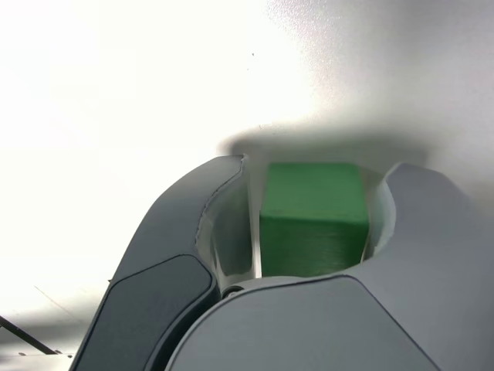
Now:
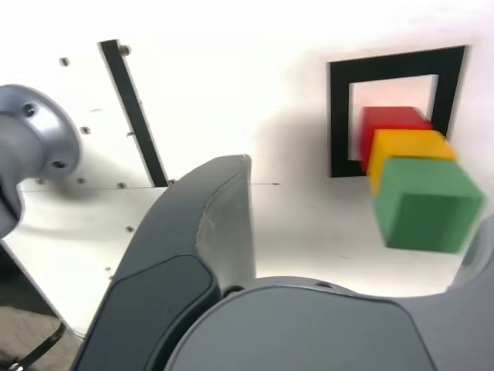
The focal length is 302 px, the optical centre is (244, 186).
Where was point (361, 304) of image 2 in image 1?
on the gripper
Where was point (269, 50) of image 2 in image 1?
[55, 275]
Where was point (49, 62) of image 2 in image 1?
out of view
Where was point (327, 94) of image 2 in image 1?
hidden
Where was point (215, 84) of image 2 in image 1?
[35, 296]
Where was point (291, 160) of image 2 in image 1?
hidden
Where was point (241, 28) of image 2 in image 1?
[22, 263]
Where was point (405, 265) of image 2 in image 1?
out of view
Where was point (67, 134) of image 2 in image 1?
out of view
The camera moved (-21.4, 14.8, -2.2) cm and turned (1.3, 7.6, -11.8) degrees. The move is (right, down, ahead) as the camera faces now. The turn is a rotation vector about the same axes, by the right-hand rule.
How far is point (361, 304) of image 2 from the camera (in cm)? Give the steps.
In image 1: it moves with the camera, so can't triangulate
Estimated depth ≈ 5.5 cm
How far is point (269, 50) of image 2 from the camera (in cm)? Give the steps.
In image 1: (55, 275)
Lens distortion: small
With the camera's turn undone = (55, 275) rotated by (-1.3, -7.6, 11.8) degrees = (-25, 243)
Disparity in x = -25 - 269 = -294 px
Pixels from centre = -25 - 244 = -269 px
Depth = (focal length × move right - pixels from centre × move ahead) / disparity = (302 × (-21.4) - (-269) × (-2.2)) / (-294) = (-6462.8 - 591.8) / (-294) = -7054.6 / (-294) = 24.0 cm
